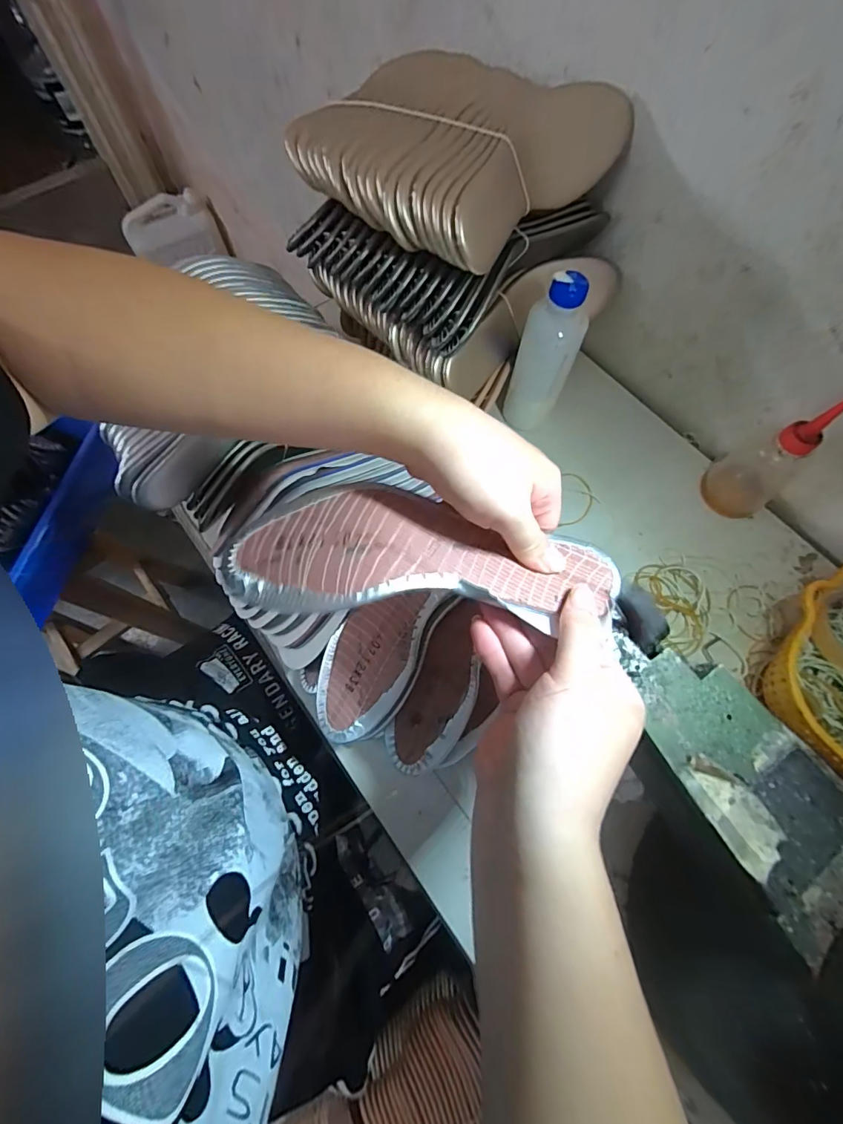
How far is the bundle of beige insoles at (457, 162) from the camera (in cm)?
39.6
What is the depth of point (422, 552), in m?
0.254
